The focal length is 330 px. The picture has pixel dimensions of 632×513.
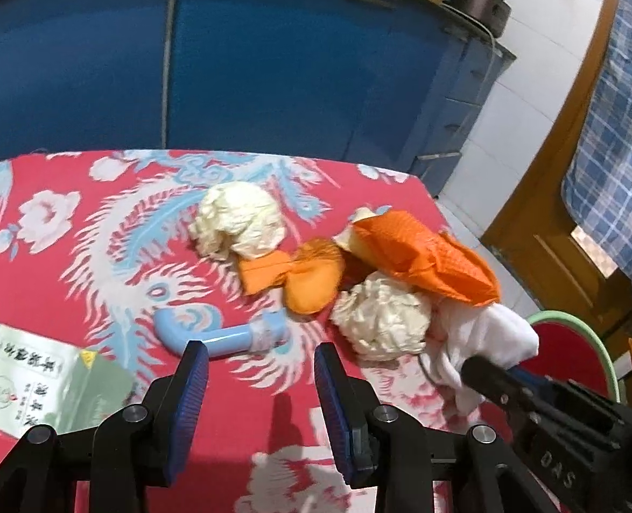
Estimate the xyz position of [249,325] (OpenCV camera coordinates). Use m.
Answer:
(-0.035, 0.037, 0.173)

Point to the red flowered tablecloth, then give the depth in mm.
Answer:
(55, 272), 173 mm

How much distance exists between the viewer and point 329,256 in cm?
21.4

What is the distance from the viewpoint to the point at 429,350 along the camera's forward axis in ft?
0.66

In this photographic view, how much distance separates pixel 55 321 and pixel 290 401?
0.15 meters

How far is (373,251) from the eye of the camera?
0.604 ft

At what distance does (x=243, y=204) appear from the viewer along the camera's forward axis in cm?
20.3

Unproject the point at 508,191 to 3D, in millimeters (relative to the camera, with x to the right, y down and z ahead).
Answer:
(830, -273, 1230)

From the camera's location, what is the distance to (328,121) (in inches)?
27.81

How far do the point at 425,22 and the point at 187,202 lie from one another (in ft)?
2.48

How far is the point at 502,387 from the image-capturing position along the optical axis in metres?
0.15

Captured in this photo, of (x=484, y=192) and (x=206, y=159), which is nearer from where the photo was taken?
(x=206, y=159)

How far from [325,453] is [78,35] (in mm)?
509

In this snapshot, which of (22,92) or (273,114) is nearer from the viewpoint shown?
(22,92)

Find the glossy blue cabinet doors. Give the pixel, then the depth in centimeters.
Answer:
(261, 74), 51.4 centimeters

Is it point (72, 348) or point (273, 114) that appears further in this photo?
point (273, 114)

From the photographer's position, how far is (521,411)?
12.3 cm

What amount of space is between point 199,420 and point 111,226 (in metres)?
0.16

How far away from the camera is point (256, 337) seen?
17.2 cm
